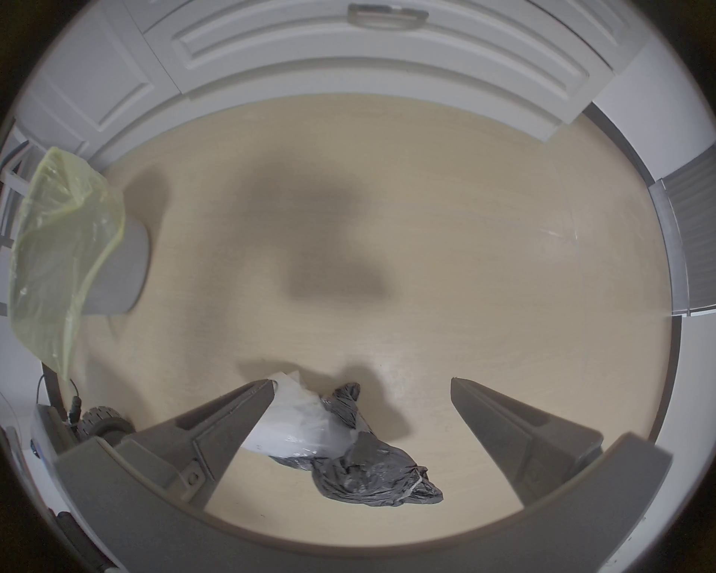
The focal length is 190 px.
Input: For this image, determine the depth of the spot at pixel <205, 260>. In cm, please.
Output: Estimated at 21.9cm.
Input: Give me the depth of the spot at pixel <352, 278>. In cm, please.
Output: It's 22.0cm away.
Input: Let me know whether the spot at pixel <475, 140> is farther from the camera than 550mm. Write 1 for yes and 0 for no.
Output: 0
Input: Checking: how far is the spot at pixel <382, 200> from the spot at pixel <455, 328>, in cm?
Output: Looks like 18.3cm.
